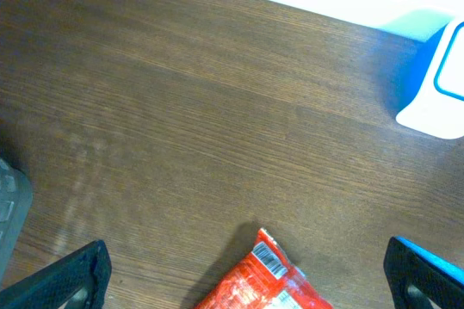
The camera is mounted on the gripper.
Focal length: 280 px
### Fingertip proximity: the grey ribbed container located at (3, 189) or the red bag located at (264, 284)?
red bag

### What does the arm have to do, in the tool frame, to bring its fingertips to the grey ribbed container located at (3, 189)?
25.5 cm left; 8.5 cm down; 16.9 cm forward

